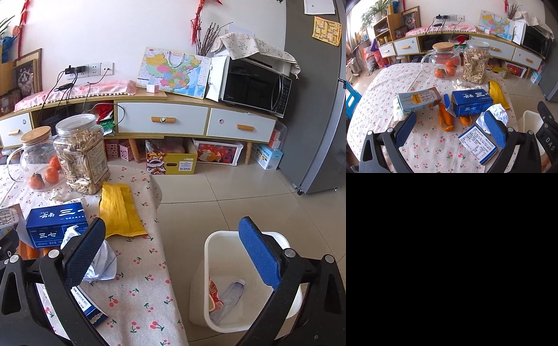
Of the paper cup @ (397, 111) and the yellow pouch @ (497, 94), which one is farther from the camera?
That would be the yellow pouch.
Which is at less depth: the milk carton @ (418, 99) or the spot at pixel (440, 54)?
The milk carton @ (418, 99) is in front.
From the yellow pouch @ (497, 94), how far is the blue box @ (471, 102)?
Just about 0.125m.
